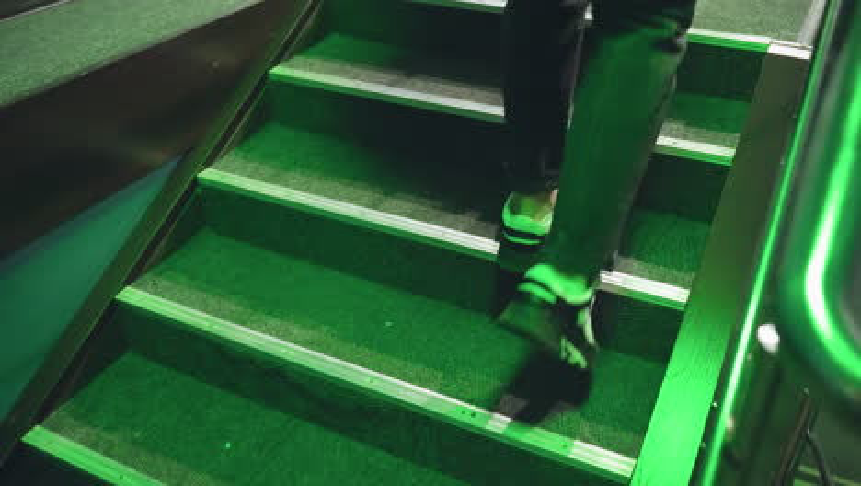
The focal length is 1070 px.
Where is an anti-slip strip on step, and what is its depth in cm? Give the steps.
Position in the image: (424, 234)
Opposite edges: (199, 175), (685, 300)
Span in the image = √((685 - 199)² + (300 - 175)²) = 502 px
Real span ≈ 100.8 cm
Distance = focal length × real span / span in the image = 1070 × 100.8 / 502 = 214.9 cm
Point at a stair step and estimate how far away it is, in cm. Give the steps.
Position in the image: (411, 324)
Opposite edges: (164, 262), (657, 387)
Span in the image = √((657 - 164)² + (387 - 262)²) = 509 px
Real span ≈ 101.5 cm
Distance = focal length × real span / span in the image = 1070 × 101.5 / 509 = 213.4 cm
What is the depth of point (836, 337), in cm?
102.5
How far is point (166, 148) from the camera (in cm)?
243.2
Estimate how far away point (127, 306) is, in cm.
225.3
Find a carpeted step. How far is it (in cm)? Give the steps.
Position in the image: (451, 175)
Opposite edges: (249, 131), (705, 227)
Span in the image = √((705 - 249)² + (227 - 131)²) = 466 px
Real span ≈ 101.4 cm
Distance = focal length × real span / span in the image = 1070 × 101.4 / 466 = 232.8 cm
